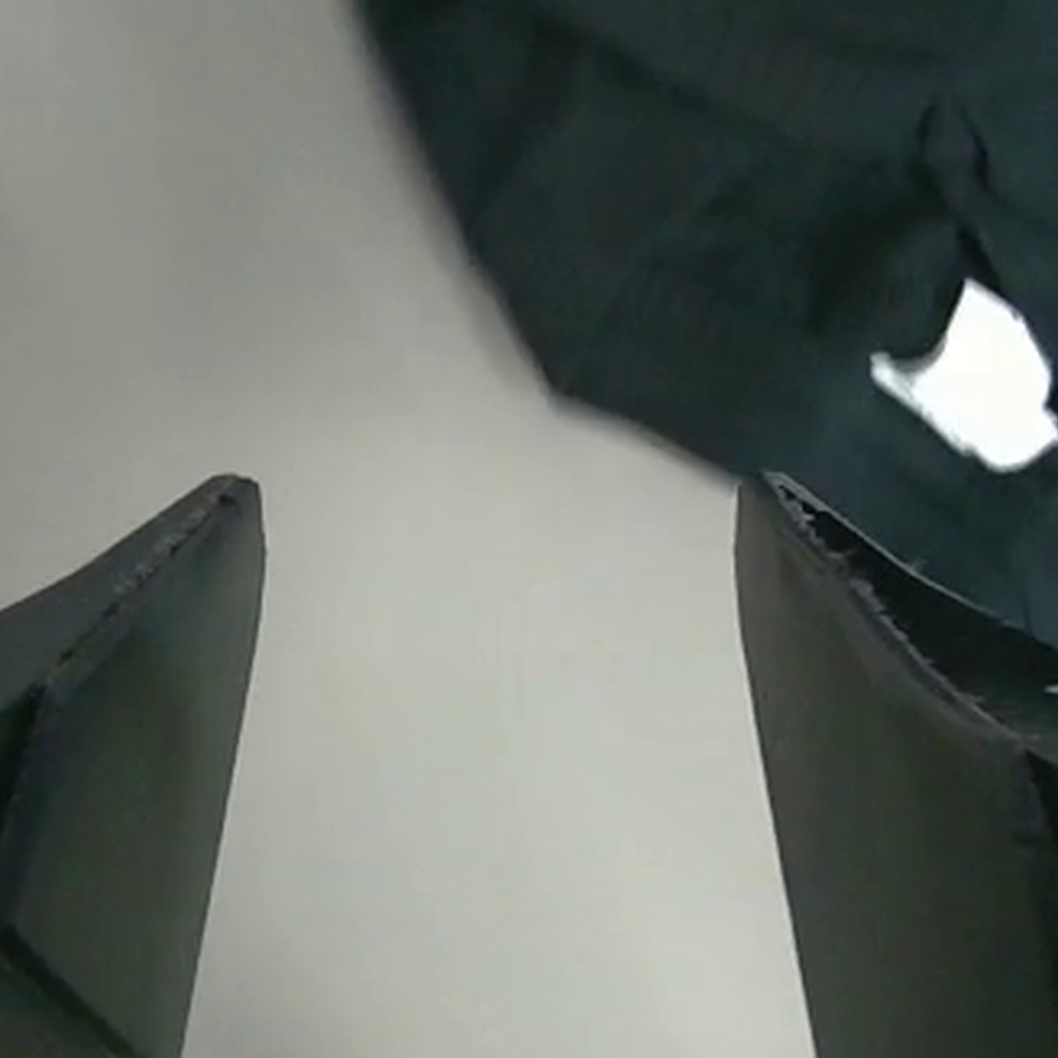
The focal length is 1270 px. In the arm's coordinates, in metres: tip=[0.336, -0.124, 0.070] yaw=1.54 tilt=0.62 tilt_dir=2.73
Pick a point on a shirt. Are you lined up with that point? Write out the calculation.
Shirt: pixel (1049, 50)
Going straight down, the gripper lands at: (408, 363)
Gap right in the image ~ 0.110 m
Gap up in the image ~ 0.046 m
Image right, in the arm's axes = (cos(yaw), sin(yaw)) = (cos(1.54), sin(1.54)) = (0.031, 1.000)
Image up, in the arm's axes = (-sin(yaw), cos(yaw)) = (-1.000, 0.031)
Move = gap right * image right + gap up * image up = 0.110 * (0.031, 1.000) + 0.046 * (-1.000, 0.031) = (-0.043, 0.111) m
Goal = tip + move = (0.336, -0.124) + (-0.043, 0.111) = (0.293, -0.013) m
Length of the move = sqrt((-0.043)**2 + 0.111**2) = 0.119 m
Lined up (within 0.02 m)? 0.119 >= 0.02, so no
